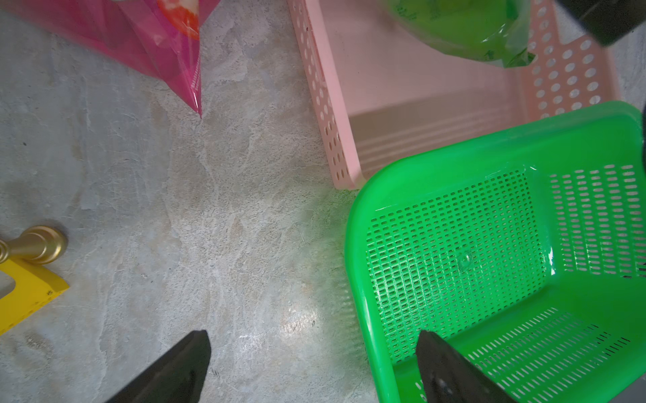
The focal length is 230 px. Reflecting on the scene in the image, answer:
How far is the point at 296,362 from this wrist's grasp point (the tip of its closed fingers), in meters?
0.181

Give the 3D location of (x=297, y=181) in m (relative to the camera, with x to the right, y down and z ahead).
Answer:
(-0.020, -0.027, 0.244)

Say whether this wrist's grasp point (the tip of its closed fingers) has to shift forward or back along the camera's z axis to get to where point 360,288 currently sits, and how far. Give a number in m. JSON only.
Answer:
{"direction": "forward", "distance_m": 0.063}

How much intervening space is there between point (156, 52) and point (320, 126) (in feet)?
0.485

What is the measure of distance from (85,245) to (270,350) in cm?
19.3

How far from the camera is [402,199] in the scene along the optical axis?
0.866 ft

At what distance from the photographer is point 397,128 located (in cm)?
27.3

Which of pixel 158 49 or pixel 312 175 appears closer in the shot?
pixel 158 49

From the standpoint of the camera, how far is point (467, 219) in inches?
11.44

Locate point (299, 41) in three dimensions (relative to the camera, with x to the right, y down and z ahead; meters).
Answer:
(-0.018, -0.166, 0.239)

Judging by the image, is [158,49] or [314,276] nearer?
[158,49]

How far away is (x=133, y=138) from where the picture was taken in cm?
20.7

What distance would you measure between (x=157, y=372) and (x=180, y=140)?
0.201 meters

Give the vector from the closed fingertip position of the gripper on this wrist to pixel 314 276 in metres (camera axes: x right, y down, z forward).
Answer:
(-0.002, 0.020, 0.152)

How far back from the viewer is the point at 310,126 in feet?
0.812

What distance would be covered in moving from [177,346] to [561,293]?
46.1cm

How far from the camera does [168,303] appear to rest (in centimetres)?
21.3

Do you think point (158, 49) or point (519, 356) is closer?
point (158, 49)

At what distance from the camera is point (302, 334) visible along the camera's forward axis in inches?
9.60

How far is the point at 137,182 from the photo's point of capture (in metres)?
0.208

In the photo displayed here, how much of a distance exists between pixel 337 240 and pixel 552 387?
0.252m

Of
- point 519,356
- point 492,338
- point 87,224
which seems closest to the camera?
point 87,224

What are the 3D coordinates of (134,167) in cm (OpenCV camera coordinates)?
(-16.7, -3.6, 20.7)

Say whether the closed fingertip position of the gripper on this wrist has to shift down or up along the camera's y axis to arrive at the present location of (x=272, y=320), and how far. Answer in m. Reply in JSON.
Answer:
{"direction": "down", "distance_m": 0.060}

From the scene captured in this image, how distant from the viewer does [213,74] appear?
22.4 centimetres

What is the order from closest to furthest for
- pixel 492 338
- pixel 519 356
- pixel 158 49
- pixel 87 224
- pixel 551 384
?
1. pixel 158 49
2. pixel 87 224
3. pixel 551 384
4. pixel 519 356
5. pixel 492 338

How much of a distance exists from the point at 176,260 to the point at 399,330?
0.252 metres
